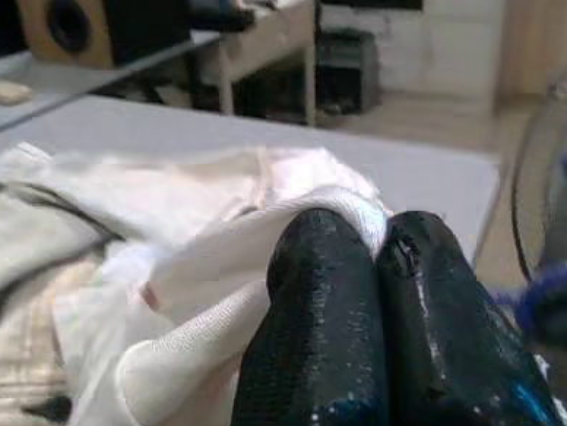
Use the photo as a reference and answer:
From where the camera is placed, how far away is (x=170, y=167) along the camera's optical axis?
64.5 centimetres

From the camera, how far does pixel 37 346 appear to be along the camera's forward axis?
36.5 cm

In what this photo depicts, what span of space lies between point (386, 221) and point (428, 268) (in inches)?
0.74

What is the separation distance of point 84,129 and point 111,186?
421mm

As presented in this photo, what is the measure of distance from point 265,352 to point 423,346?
0.69 inches

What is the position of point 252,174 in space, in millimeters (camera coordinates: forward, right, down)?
(622, -32, -40)

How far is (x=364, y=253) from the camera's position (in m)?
0.08

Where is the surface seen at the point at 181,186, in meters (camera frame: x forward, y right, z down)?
(0.543, -0.092, -0.024)

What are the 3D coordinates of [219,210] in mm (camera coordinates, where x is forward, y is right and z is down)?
(527, -56, -3)

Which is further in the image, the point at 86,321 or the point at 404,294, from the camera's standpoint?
the point at 86,321

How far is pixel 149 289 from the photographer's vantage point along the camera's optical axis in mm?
136

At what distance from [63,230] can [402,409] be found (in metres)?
0.43

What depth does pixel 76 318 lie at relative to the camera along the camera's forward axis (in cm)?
37.2

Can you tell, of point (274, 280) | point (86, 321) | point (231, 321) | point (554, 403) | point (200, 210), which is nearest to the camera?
point (554, 403)

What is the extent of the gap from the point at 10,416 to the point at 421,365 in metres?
0.34

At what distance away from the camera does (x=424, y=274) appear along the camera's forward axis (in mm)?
73

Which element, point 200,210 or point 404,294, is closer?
point 404,294

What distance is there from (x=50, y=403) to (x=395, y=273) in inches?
12.98

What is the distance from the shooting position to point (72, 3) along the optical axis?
109.8cm

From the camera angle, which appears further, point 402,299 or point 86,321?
point 86,321

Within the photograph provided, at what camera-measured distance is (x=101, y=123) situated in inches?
35.67

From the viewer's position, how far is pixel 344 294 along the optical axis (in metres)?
0.07

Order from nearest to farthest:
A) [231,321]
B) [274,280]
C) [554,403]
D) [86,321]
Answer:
[554,403]
[274,280]
[231,321]
[86,321]
